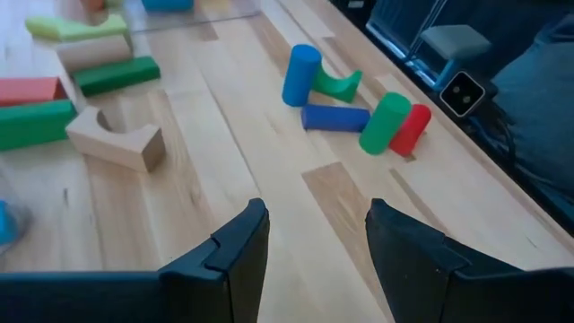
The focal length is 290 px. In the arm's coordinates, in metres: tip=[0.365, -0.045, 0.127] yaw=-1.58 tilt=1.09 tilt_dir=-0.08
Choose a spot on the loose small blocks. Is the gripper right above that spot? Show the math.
Loose small blocks: at (335, 118)
Going straight down, the gripper lands at: (283, 308)
Offset right in the image ≈ 0.049 m
Offset up in the image ≈ 0.181 m
Image right, in the arm's axes = (cos(yaw), sin(yaw)) = (cos(-1.58), sin(-1.58)) = (-0.009, -1.000)
Image up, in the arm's axes = (-sin(yaw), cos(yaw)) = (1.000, -0.009)
Move = offset right × image right + offset up × image up = 0.049 × (-0.009, -1.000) + 0.181 × (1.000, -0.009) = (0.181, -0.051) m
Target = tip + move = (0.365, -0.045) + (0.181, -0.051) = (0.546, -0.096) m
Distance to move = √(0.181² + (-0.051)²) = 0.188 m
Lined up (within 0.02 m)? 0.188 ≥ 0.02, so no
